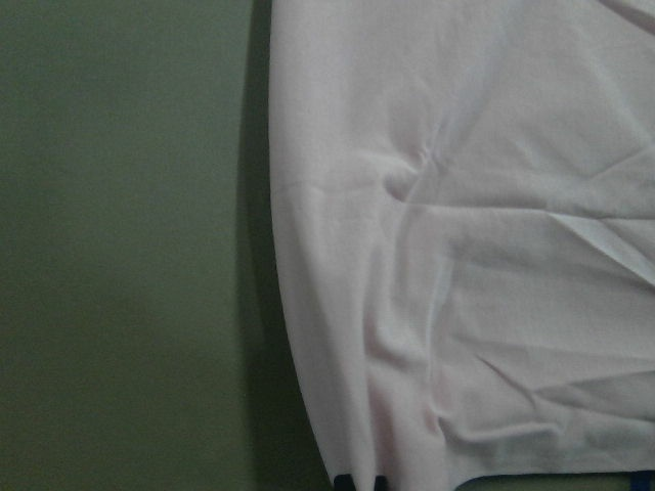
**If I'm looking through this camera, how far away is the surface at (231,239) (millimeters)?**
The depth is 181 millimeters.

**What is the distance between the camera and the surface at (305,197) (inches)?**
The depth is 7.1 inches.

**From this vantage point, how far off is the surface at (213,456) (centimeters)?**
Its depth is about 17.0 centimeters.

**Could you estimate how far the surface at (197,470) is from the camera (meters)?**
0.169 meters from the camera.

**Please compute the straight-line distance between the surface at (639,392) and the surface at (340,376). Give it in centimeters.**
They're about 14.4 centimeters apart.

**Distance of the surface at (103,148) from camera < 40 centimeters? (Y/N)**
Y

